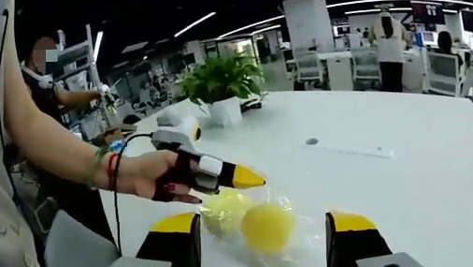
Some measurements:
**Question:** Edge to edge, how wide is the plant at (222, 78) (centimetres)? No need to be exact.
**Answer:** 17

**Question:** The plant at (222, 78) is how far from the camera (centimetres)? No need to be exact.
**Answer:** 80

